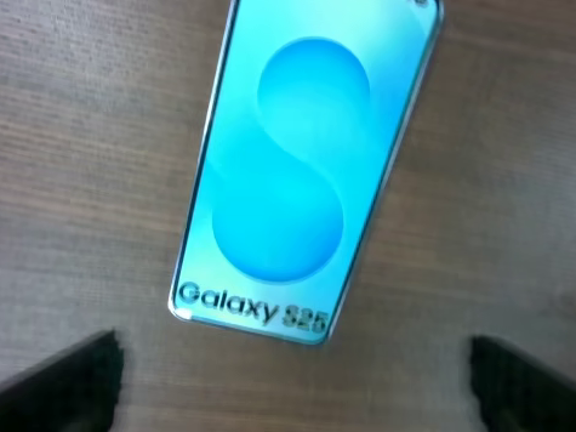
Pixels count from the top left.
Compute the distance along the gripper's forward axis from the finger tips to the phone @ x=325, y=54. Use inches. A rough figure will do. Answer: 3
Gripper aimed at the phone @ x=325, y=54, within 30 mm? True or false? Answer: false
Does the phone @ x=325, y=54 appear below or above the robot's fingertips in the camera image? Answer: above
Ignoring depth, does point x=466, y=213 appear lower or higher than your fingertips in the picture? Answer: higher
